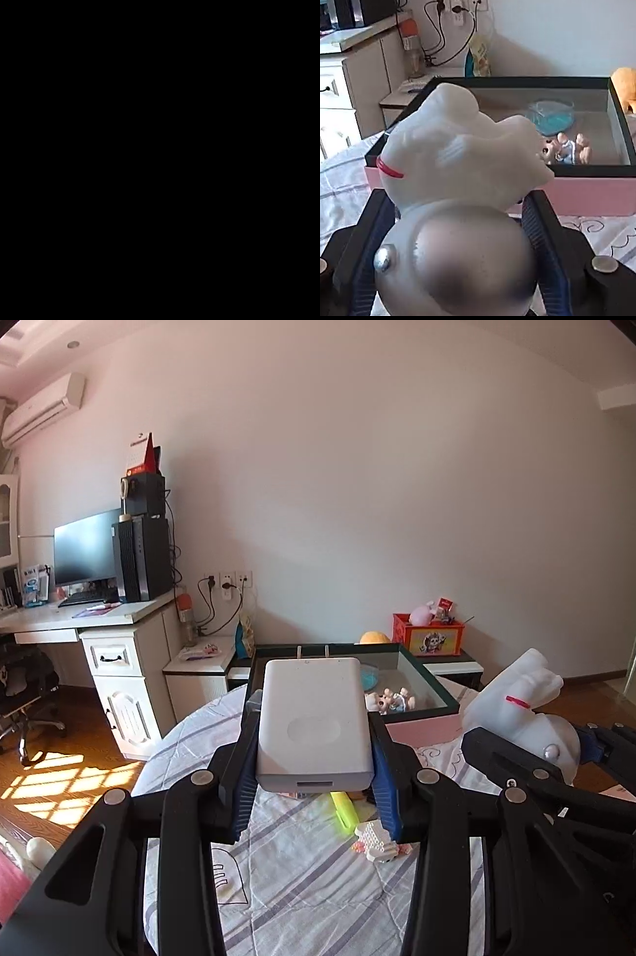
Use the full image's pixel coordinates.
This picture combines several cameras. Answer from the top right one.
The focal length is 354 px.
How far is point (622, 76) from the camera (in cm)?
114.0
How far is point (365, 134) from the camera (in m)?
1.337
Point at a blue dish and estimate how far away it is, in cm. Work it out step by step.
Pixel: (551, 117)
Endpoints: (540, 101), (565, 131)
Span in pixels = √((565 - 540)² + (131 - 101)²) = 39 px
Physical span ≈ 5.4 cm
Depth = focal length · physical span / span in pixels = 354 · 5.4 / 39 = 49.0 cm
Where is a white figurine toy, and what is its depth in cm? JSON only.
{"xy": [456, 171], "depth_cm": 9.2}
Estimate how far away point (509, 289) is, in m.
0.077
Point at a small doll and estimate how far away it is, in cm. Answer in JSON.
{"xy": [566, 149], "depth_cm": 36.1}
